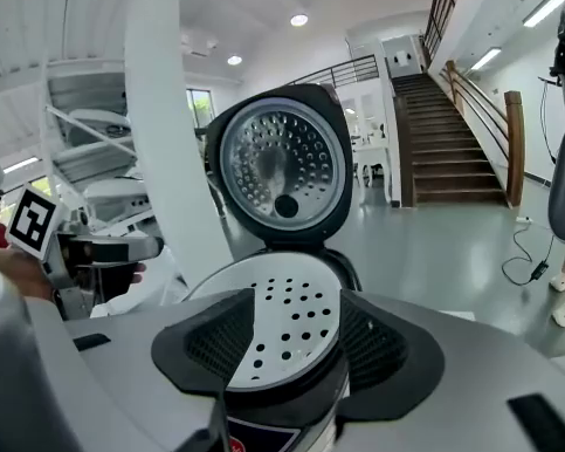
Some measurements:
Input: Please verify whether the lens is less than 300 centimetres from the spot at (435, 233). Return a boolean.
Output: true
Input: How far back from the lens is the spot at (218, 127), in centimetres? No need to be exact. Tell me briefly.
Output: The spot at (218, 127) is at a depth of 27 centimetres.
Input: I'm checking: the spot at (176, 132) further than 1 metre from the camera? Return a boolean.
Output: false
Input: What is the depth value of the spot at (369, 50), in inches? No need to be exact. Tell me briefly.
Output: The spot at (369, 50) is at a depth of 129 inches.
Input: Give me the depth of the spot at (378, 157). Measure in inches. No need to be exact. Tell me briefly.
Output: The spot at (378, 157) sits 77 inches from the camera.
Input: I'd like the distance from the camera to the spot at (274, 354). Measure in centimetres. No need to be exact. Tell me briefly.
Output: Along the camera's viewing axis, the spot at (274, 354) is 20 centimetres out.
